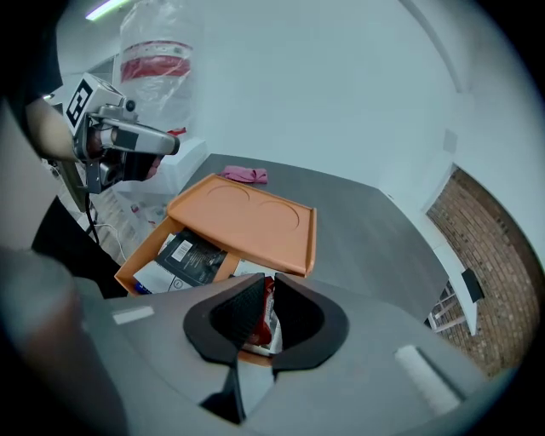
greater camera distance (the spot at (322, 298), the spot at (220, 125)) = spot at (220, 125)
depth reading for the spot at (377, 239) (centimeters) = 35.6
camera distance the spot at (283, 163) minus the spot at (353, 276) (centimeters) = 40.3
